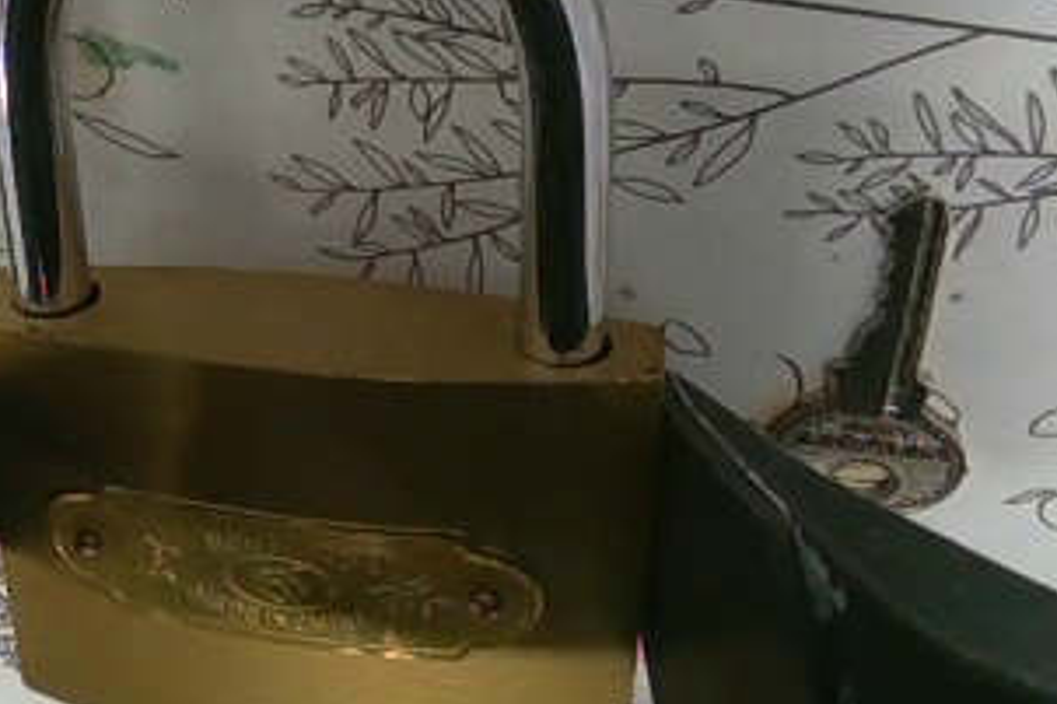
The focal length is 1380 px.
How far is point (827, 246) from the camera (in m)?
0.133
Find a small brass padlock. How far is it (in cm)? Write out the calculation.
Position in the image: (323, 523)
Edge pixels: (7, 242), (604, 289)
Size in pixels = √((604 − 7)² + (289 − 242)²) = 599 px
True size ≈ 5.5 cm
Depth = focal length × true size ÷ size in pixels = 1380 × 5.5 ÷ 599 = 12.7 cm
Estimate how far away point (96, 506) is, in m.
0.103
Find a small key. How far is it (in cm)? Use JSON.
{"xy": [869, 429], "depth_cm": 14.5}
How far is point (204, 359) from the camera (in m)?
0.124
